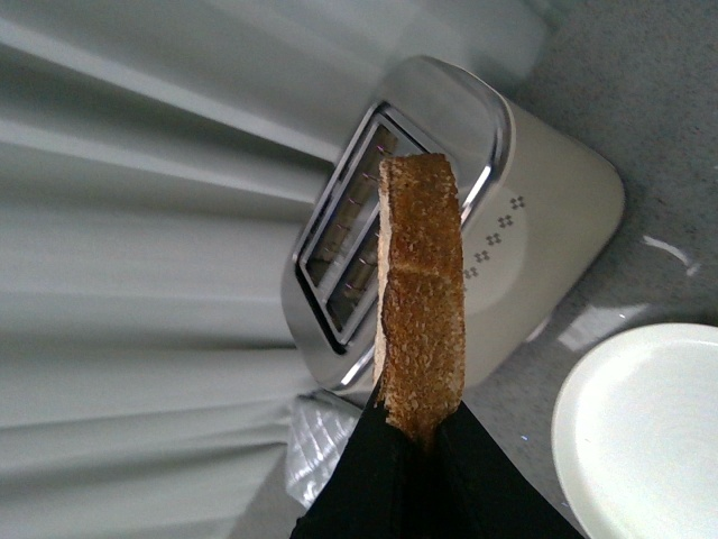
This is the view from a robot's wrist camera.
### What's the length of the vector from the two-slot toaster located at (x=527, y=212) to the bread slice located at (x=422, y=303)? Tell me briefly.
About 22.6 centimetres, straight-line.

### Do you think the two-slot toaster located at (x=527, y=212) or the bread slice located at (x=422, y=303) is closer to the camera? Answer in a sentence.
The bread slice sits closer.

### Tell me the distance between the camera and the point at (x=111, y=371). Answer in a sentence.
That's 48.3 centimetres.

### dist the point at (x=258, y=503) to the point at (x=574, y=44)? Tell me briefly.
About 82.6 centimetres.

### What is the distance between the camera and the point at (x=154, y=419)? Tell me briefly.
Maybe 54.9 centimetres.

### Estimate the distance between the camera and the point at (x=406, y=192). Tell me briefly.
Somewhere near 8.7 centimetres.

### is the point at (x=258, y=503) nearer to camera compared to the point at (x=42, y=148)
Nope.

